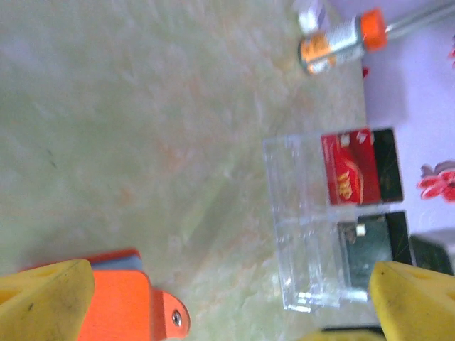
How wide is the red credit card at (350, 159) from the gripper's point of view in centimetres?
~5.4cm
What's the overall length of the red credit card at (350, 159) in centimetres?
~8.3cm
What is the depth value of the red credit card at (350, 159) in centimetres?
~32.3cm
